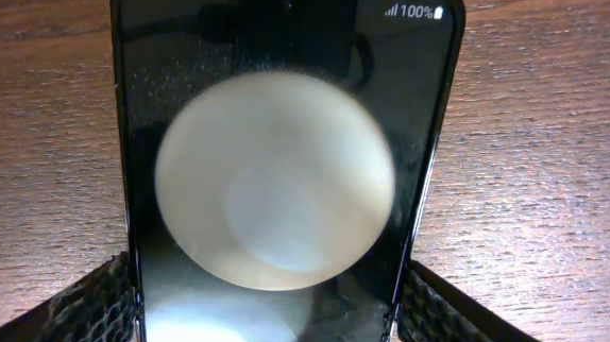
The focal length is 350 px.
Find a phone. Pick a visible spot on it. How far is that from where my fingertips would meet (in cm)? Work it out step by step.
Where the fingertips would meet: pixel (269, 278), depth ≈ 9.5 cm
Phone: pixel (214, 22), depth ≈ 7.2 cm
Ahead = object depth - fingertip depth = 7.2 - 9.5 = -2.3 cm
Right of the fingertips ≈ -1.1 cm
Down from the fingertips ≈ -6.2 cm
Total distance = √(ahead² + right² + down²) = √((-2.3)² + (-1.1)² + (-6.2)²) = 6.7 cm
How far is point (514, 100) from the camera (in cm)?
8.4
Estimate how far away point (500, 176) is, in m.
0.090
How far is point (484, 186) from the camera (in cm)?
9.1
